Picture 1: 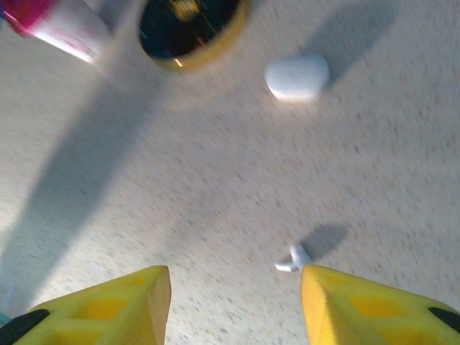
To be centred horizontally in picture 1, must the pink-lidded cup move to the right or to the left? Right
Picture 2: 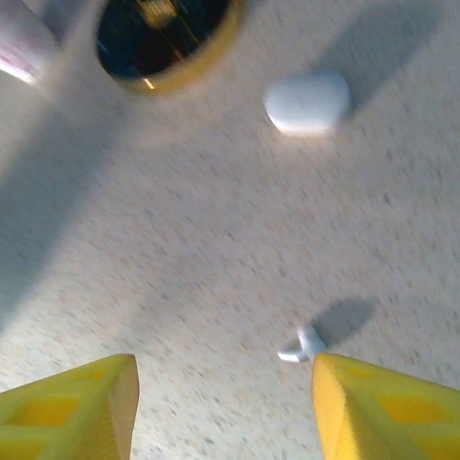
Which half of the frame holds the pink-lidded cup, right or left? Left
